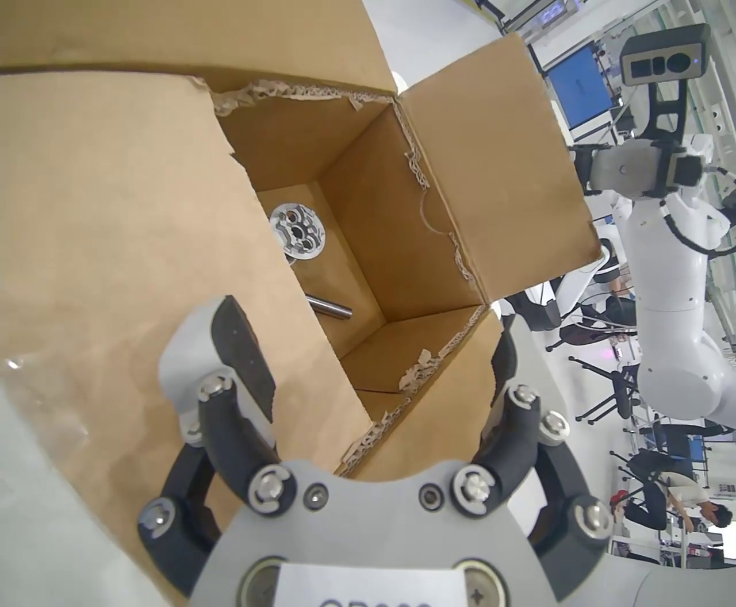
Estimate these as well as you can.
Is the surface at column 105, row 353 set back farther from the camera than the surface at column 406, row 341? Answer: No
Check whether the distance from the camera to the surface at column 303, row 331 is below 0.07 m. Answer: No
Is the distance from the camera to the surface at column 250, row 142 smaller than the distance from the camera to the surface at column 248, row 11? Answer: No
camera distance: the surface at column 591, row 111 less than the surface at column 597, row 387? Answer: No
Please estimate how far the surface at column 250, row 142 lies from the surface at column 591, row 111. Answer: Approximately 6.619 m
